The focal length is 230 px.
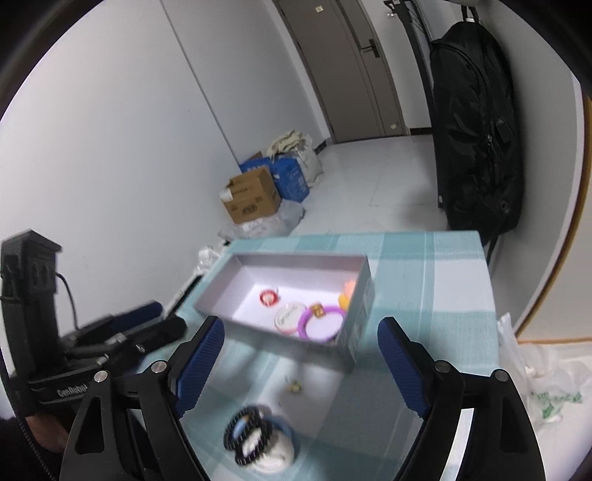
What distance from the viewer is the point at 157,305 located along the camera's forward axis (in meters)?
0.189

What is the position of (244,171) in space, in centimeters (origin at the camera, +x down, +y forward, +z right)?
(-54.4, 134.2, -36.7)

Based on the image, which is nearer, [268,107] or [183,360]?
[183,360]

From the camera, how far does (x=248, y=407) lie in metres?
0.180

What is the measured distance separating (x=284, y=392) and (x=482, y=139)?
440 mm

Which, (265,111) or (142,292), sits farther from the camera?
(265,111)

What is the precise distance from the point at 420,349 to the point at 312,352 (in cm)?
11.4

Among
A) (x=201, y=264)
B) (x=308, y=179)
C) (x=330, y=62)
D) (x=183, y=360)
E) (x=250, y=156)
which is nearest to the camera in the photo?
(x=183, y=360)

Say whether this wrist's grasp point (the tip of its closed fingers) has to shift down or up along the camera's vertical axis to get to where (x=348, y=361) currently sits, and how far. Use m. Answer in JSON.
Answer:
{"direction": "down", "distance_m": 0.052}

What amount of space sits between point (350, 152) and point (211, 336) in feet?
7.186

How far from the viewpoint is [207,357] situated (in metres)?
0.085

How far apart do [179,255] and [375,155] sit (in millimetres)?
1648

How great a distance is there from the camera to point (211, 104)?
1.070 metres

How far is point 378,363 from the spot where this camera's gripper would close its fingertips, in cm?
10.8

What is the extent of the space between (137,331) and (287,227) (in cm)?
110.9

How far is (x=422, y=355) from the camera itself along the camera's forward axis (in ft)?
0.244

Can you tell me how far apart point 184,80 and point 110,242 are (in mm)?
956

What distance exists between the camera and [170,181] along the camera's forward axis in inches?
37.14

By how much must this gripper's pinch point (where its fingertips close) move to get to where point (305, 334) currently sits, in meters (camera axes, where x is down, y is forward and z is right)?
(0.045, 0.102, 0.002)

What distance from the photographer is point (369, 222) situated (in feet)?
3.490

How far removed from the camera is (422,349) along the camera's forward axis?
7.8cm

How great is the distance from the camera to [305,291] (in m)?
0.287

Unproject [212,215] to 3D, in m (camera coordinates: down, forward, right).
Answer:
(-0.233, 1.197, -0.499)

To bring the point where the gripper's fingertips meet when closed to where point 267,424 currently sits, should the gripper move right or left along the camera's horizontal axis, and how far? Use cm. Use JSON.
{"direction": "left", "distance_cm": 2.9}

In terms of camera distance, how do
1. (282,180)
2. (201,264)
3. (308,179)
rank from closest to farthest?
(201,264)
(282,180)
(308,179)

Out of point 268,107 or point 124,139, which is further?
point 268,107

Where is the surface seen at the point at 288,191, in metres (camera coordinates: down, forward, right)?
(-0.398, 1.339, -0.084)
